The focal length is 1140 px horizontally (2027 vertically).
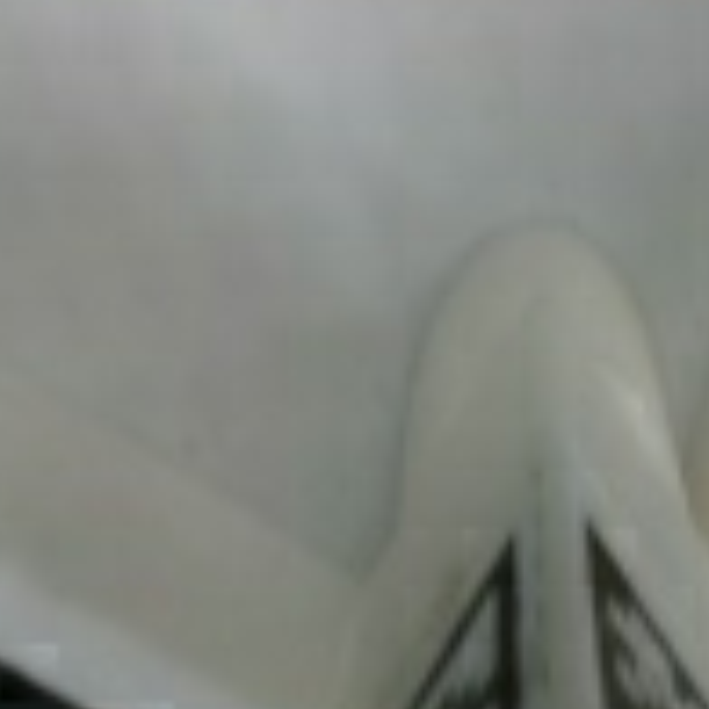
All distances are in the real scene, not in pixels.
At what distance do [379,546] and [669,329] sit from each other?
41 millimetres

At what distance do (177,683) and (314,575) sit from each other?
26 millimetres

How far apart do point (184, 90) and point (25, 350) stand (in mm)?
28

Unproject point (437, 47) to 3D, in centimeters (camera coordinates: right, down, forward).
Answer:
(1.0, -2.1, 13.7)

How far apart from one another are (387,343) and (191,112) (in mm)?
28

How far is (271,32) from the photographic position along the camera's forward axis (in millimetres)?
139

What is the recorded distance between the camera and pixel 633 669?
8.5 cm

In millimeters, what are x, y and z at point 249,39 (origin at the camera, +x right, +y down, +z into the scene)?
(-12, -21, 139)

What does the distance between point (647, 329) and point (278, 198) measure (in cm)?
4.7

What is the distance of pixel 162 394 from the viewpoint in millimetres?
149

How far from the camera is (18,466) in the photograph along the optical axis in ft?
0.45

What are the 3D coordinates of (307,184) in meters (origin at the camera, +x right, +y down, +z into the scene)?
(-0.006, -0.012, 0.142)

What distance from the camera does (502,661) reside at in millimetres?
86

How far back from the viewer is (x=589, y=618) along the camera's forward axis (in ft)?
0.27

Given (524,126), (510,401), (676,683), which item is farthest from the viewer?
(524,126)

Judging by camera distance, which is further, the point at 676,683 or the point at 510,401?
the point at 510,401

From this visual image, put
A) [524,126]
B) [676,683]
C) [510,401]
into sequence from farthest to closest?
[524,126], [510,401], [676,683]

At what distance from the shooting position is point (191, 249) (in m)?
0.14

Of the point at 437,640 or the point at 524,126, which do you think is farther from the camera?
the point at 524,126

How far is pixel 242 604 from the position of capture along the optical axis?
138 millimetres

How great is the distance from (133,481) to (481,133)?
0.05m

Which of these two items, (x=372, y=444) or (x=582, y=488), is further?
(x=372, y=444)

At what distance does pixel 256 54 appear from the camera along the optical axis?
140 millimetres
